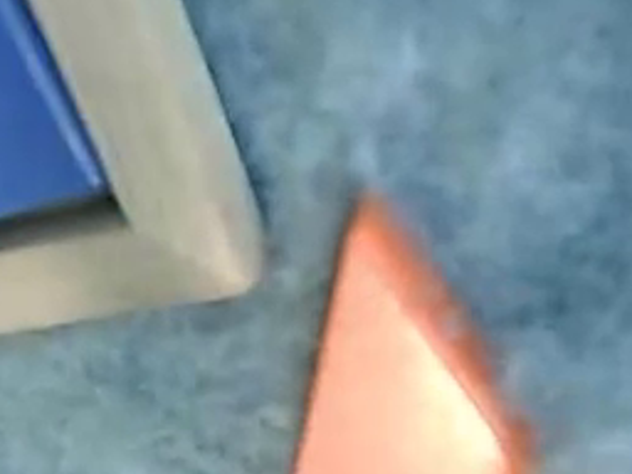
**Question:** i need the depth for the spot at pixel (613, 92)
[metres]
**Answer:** Approximately 0.101 metres.

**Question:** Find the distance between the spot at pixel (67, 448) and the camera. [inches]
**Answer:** Approximately 5.4 inches.

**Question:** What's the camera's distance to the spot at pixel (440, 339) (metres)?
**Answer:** Approximately 0.114 metres.

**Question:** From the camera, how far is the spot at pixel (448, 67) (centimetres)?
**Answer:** Approximately 10.3 centimetres.

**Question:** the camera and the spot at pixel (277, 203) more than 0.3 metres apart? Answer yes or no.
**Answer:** No.

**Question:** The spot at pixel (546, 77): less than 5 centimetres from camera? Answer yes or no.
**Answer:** No.

